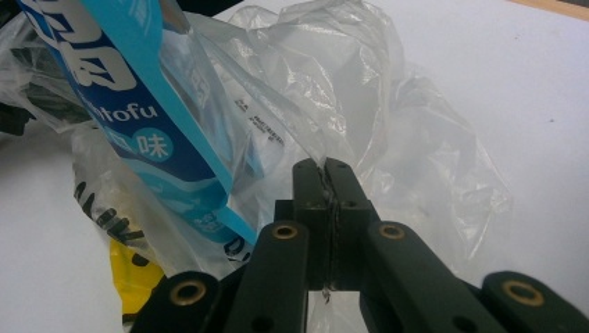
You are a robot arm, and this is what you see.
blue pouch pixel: (131, 103)
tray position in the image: Not in the image
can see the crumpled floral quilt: False
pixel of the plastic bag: (347, 90)
